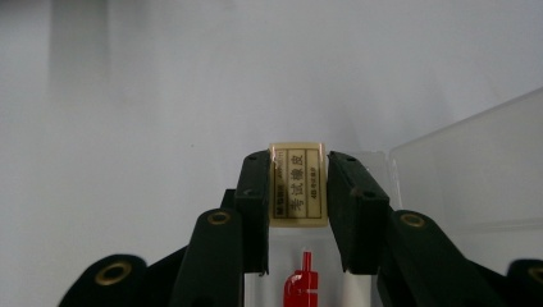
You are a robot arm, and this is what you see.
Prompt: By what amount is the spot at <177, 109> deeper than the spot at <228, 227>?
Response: 0.112 m

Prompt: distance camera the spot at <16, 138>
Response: 0.170 m

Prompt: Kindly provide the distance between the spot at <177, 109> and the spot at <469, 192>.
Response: 0.159 m

